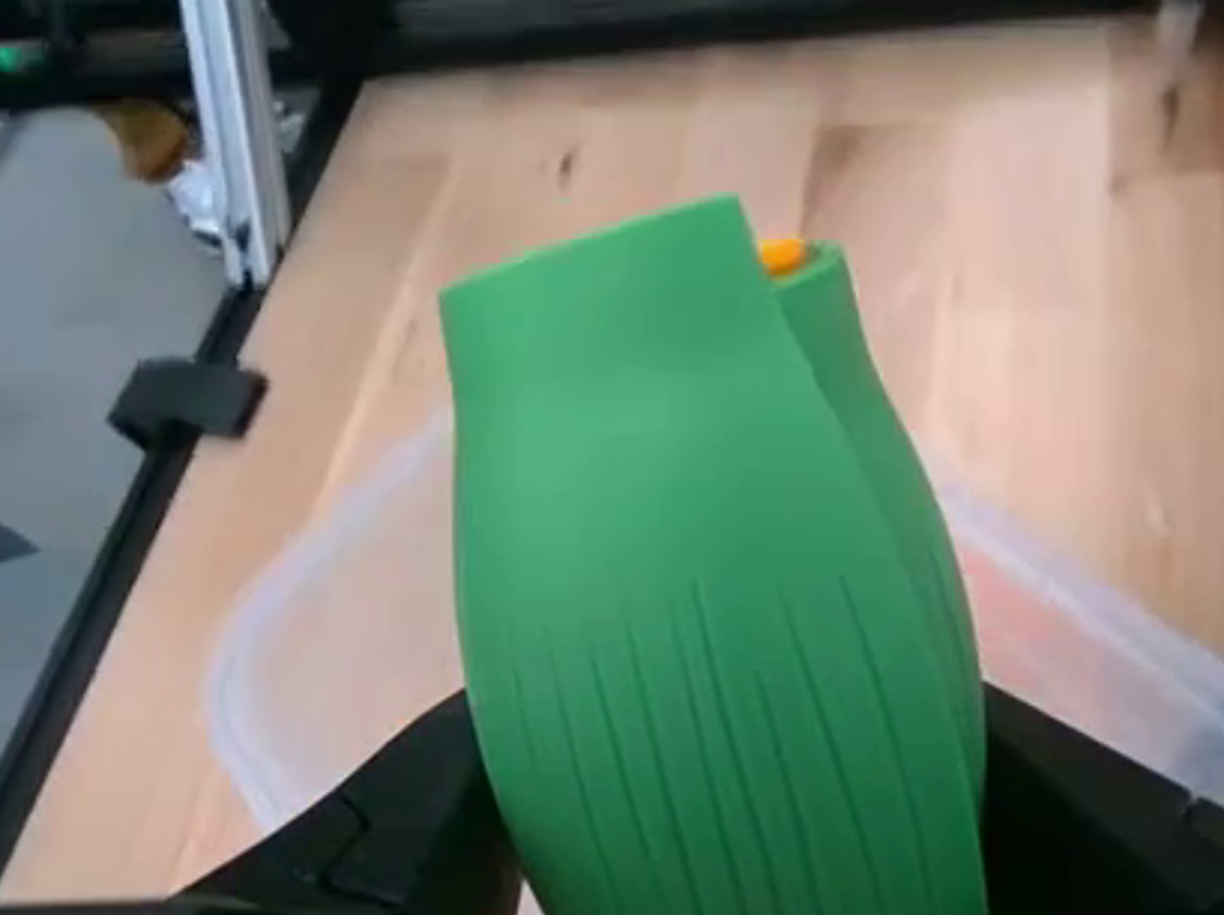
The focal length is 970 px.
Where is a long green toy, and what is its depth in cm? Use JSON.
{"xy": [698, 599], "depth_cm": 6.8}
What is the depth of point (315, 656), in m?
0.282
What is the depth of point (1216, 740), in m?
0.135
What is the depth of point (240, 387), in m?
0.334
